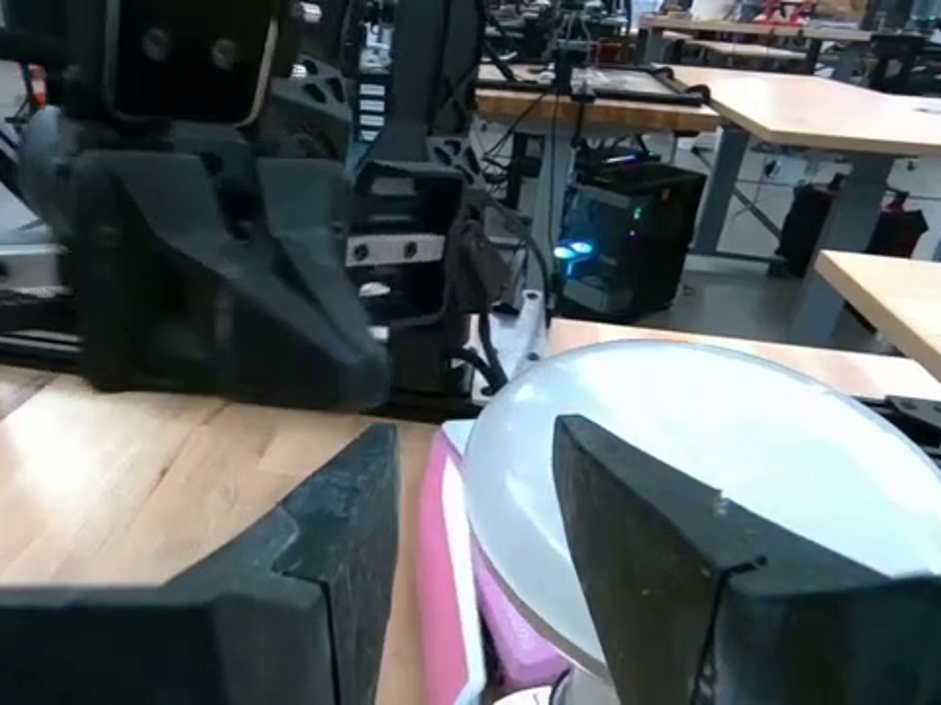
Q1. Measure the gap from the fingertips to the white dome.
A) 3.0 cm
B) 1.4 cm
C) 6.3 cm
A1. C

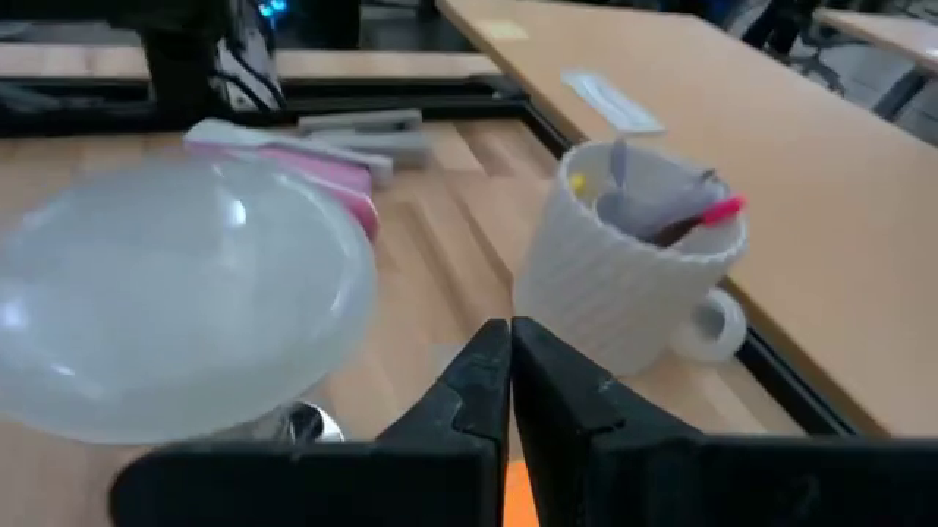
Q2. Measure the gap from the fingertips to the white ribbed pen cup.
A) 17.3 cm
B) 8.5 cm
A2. A

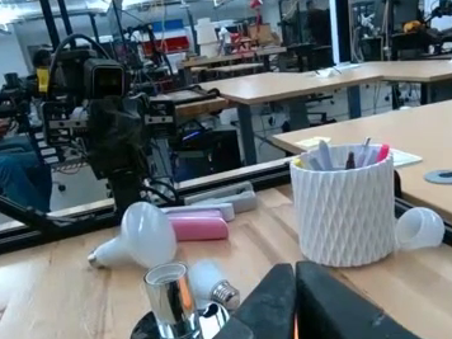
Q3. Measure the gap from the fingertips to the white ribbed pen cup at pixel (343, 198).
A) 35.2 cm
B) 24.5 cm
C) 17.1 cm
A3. A

